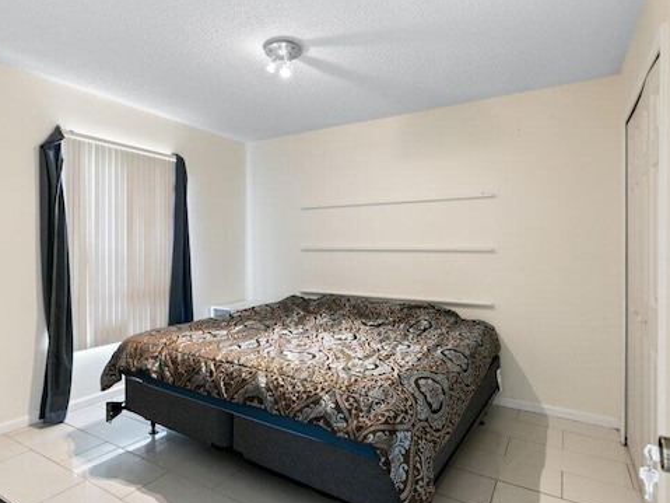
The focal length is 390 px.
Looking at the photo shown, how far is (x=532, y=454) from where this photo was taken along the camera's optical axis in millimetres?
2508

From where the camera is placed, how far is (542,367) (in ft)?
10.3

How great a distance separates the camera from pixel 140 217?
10.7 ft

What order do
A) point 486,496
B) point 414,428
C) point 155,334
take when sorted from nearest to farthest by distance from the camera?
1. point 414,428
2. point 486,496
3. point 155,334

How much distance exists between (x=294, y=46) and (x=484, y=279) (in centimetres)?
227

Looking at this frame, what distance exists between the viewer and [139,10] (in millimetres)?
1912

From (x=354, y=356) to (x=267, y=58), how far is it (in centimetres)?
192

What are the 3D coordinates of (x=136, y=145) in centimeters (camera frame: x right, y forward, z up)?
(-172, 324, 92)

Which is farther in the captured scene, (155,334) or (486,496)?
(155,334)

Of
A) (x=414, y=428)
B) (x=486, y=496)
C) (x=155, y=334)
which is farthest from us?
(x=155, y=334)

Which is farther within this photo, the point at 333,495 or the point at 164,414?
the point at 164,414

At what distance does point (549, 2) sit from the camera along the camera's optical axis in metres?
2.02

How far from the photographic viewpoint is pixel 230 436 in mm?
2022

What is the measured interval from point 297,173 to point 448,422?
2.99 meters

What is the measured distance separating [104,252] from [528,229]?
333cm

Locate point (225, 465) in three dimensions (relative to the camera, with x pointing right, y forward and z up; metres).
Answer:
(-0.63, 2.21, -1.22)

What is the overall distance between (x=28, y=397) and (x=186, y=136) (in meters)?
2.52

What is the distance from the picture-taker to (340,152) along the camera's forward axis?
3950mm

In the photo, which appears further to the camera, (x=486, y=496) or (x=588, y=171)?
(x=588, y=171)

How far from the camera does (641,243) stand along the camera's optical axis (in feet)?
7.33

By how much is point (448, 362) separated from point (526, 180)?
5.63 feet

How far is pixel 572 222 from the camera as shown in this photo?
3036mm

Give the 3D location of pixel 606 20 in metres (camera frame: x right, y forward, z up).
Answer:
(1.42, 2.20, 1.22)
